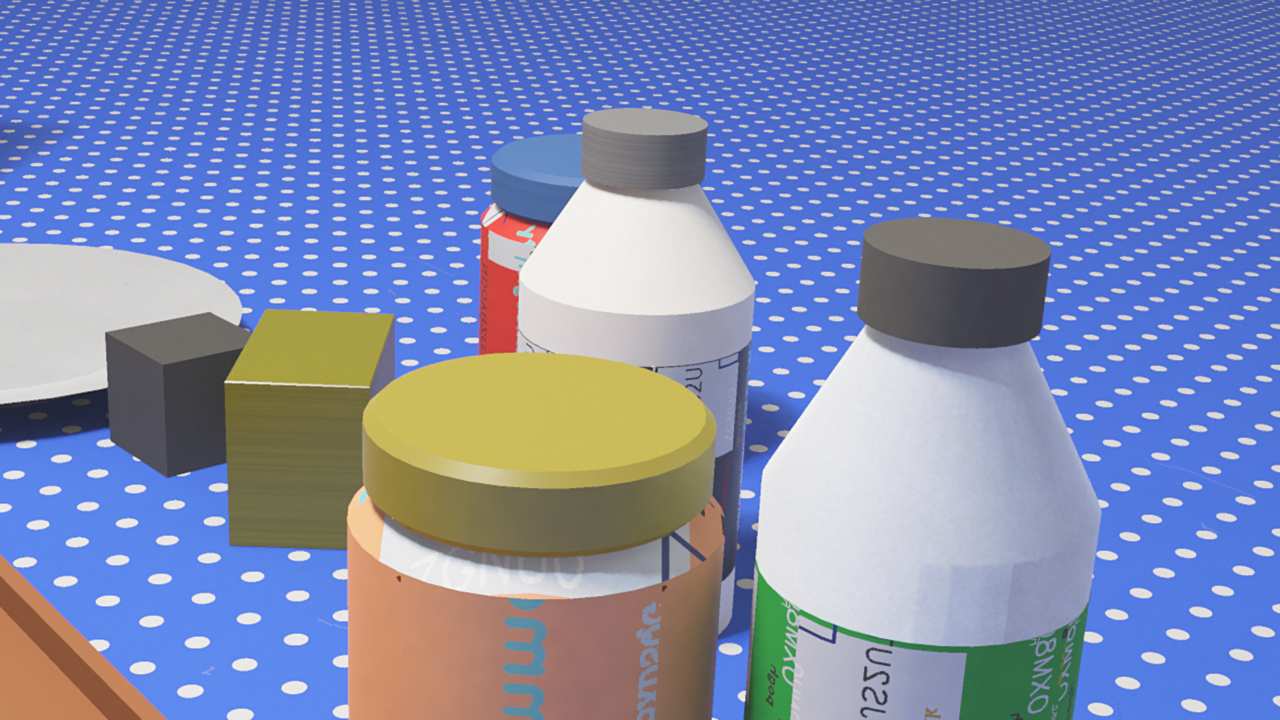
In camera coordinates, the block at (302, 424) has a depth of 49.8 cm.
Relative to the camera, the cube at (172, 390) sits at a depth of 54.4 cm.
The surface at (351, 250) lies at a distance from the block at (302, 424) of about 29.5 cm.
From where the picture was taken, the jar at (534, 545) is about 29.6 cm away.
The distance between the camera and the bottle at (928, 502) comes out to 29.0 cm.
